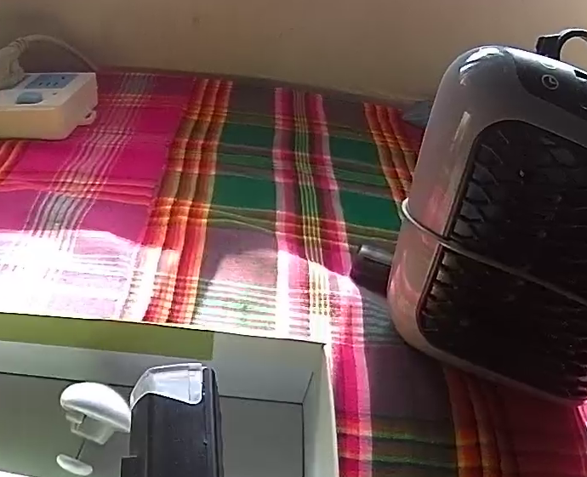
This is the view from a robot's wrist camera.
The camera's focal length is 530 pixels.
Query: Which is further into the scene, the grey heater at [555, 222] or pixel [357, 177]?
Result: Pixel [357, 177].
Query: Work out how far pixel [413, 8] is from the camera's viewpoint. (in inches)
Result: 16.6 in.
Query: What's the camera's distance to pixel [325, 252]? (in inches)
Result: 10.8 in.
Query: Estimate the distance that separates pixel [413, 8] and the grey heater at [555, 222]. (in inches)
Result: 12.6 in.
